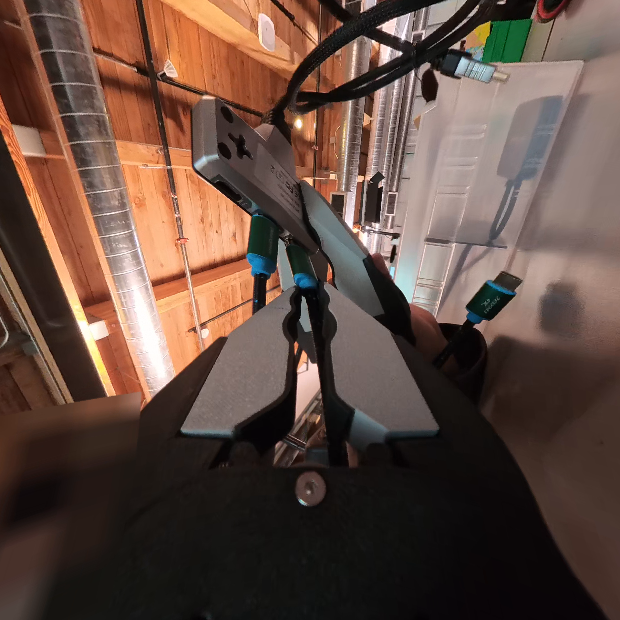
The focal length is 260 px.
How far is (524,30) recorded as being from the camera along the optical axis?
0.738 meters

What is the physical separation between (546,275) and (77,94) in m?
2.056

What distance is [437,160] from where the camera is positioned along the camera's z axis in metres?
0.243

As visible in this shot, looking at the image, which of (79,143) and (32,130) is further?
(32,130)

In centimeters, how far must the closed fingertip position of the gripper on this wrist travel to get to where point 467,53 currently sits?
18.5

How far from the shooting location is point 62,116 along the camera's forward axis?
1.335 metres

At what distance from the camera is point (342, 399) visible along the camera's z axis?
72mm

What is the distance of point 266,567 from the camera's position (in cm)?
4.1

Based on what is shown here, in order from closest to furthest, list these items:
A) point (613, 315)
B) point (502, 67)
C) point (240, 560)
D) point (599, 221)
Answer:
point (240, 560) < point (613, 315) < point (599, 221) < point (502, 67)

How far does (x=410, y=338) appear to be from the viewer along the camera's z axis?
0.180 meters

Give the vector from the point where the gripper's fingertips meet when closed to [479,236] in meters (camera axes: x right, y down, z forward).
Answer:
(0.170, -0.059, 0.107)

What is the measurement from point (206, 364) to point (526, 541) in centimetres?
8.4

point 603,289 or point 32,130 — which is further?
point 32,130

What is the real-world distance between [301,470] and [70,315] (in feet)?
5.646

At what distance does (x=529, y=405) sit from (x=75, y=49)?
213.7 cm

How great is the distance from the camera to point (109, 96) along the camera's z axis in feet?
6.765

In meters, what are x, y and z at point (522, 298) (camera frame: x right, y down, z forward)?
(0.154, -0.008, 0.189)

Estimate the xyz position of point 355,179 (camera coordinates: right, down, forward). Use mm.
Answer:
(790, -2292, 4564)

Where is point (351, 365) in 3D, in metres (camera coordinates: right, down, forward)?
(0.013, 0.018, 0.083)

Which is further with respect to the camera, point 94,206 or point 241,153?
point 94,206

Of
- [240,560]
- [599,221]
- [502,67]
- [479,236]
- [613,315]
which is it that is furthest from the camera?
[479,236]

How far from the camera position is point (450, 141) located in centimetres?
23.1

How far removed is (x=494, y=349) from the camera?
23.0 cm

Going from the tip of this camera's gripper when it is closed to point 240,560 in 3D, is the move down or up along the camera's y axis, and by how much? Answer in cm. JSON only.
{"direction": "down", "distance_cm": 5.3}

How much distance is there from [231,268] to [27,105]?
6.657 feet

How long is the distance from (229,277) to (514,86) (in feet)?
10.296

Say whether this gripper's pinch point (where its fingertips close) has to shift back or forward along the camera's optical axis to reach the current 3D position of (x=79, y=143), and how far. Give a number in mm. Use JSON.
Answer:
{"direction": "forward", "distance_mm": 1234}
